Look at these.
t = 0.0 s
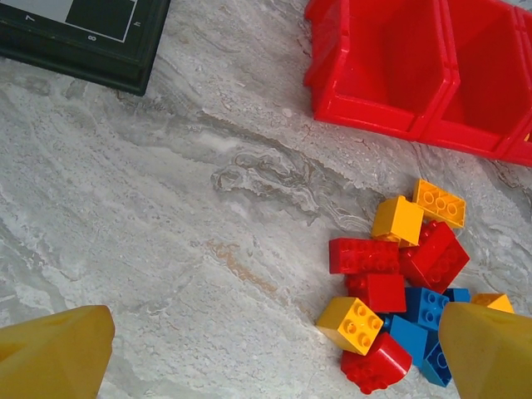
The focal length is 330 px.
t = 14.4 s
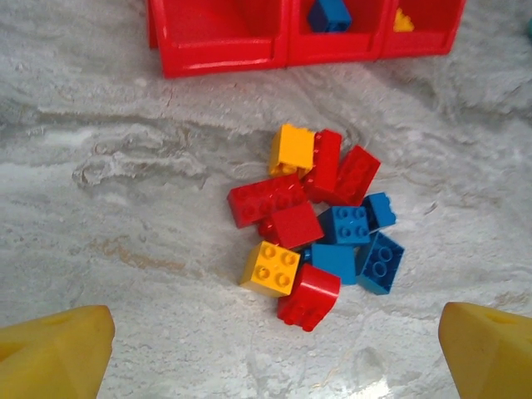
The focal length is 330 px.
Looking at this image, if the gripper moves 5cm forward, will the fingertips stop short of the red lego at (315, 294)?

Yes.

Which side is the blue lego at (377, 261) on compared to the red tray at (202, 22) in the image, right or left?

right

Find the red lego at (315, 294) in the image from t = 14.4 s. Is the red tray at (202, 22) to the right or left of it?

left

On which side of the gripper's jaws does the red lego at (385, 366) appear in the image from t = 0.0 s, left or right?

right

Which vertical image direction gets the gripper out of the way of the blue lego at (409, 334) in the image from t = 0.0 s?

up

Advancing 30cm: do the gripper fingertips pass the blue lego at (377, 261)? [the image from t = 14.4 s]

Yes.

